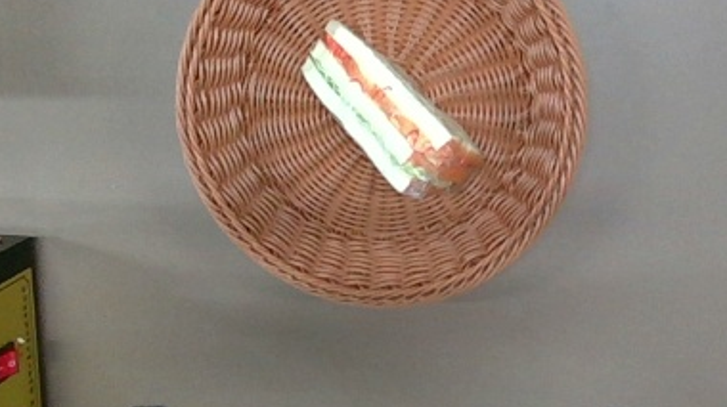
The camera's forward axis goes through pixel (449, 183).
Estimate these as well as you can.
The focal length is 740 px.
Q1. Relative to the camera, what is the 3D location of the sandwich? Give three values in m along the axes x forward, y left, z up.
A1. (0.470, 0.023, 0.028)

